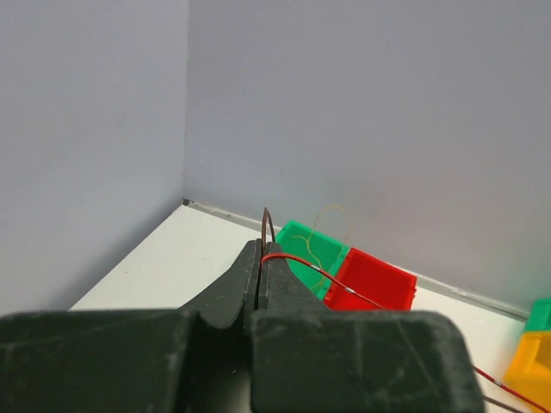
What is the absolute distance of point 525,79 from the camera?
484 millimetres

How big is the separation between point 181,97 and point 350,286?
474 mm

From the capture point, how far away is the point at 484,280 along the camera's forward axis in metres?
0.665

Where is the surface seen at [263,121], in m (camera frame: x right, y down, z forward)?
(-0.028, -0.169, 0.636)

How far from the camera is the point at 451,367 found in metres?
0.031

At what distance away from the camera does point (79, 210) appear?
0.470 metres

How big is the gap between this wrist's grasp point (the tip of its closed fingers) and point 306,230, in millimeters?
465

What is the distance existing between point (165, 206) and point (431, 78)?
552 mm

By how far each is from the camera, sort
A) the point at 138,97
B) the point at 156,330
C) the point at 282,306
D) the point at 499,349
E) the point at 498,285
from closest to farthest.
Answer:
the point at 156,330, the point at 282,306, the point at 138,97, the point at 499,349, the point at 498,285

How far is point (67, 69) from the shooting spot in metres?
0.379

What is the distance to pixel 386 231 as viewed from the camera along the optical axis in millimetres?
674

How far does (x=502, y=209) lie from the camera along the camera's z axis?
1.922 ft

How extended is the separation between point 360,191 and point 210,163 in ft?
1.038

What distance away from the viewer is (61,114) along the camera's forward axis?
39.1cm

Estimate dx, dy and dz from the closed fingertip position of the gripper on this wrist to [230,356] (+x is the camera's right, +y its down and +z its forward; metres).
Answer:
(-0.002, 0.006, -0.097)

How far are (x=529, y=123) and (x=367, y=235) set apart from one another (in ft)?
1.077

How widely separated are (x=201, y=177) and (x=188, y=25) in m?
0.297

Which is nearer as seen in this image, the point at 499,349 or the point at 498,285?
the point at 499,349

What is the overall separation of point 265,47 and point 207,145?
230mm

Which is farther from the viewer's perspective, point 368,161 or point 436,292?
point 436,292

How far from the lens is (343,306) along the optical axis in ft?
1.885

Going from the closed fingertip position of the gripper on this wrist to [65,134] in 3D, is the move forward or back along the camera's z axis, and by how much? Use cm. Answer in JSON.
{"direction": "forward", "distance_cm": 25.7}

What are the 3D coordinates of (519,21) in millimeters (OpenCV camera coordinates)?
(328, -258, 454)

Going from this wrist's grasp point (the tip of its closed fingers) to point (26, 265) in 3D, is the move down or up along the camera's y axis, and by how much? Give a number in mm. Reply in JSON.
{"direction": "down", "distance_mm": 51}

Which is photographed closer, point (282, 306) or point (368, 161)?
point (282, 306)

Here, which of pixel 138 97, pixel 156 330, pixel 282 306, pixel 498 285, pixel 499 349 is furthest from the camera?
pixel 498 285

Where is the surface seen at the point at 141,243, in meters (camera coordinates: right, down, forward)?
(-0.249, 0.058, 0.613)
